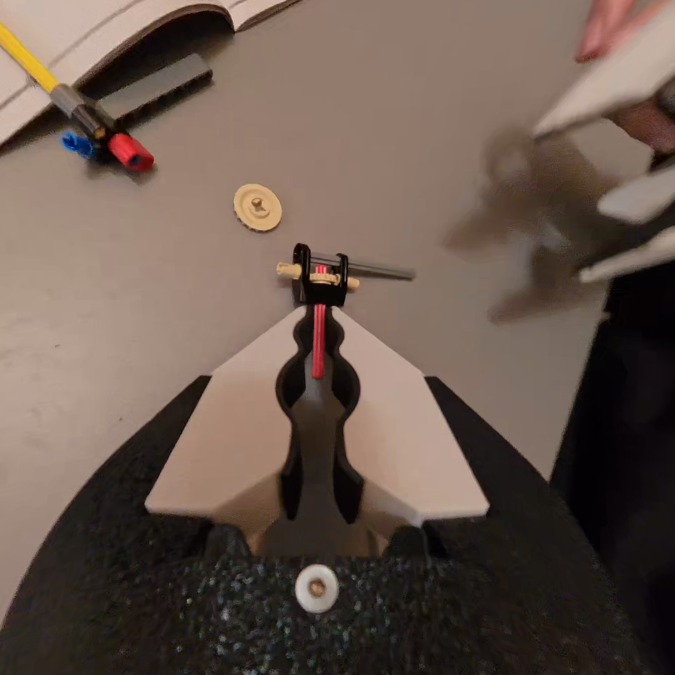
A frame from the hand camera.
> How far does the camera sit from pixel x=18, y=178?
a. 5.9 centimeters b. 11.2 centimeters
b
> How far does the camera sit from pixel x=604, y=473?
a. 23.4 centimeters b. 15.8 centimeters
a
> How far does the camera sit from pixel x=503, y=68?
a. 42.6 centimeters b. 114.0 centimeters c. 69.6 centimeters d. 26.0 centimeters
d
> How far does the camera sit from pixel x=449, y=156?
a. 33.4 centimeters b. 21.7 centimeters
b
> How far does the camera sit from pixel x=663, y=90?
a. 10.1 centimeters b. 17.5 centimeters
b
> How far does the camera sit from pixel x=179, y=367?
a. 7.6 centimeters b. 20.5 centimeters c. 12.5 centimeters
c
